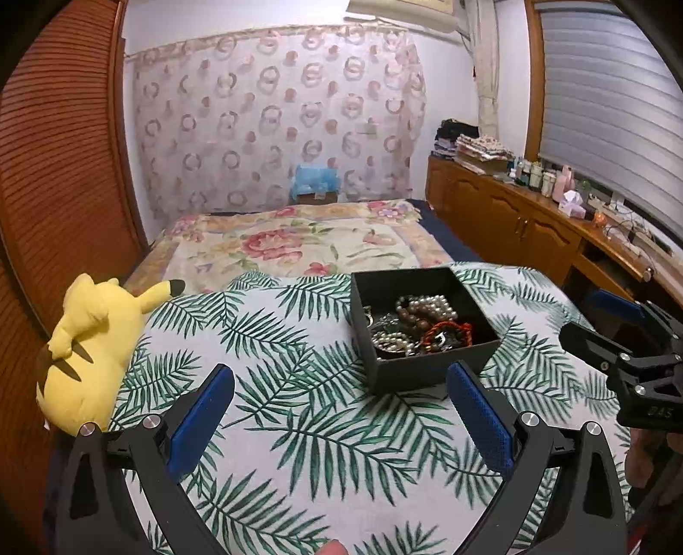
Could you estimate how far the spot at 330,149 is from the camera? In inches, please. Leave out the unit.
74.8
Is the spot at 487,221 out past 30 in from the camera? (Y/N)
Y
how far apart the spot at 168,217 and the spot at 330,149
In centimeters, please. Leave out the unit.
145.9
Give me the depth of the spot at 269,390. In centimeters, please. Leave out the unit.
23.5
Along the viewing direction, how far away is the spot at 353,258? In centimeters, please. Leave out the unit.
100.0
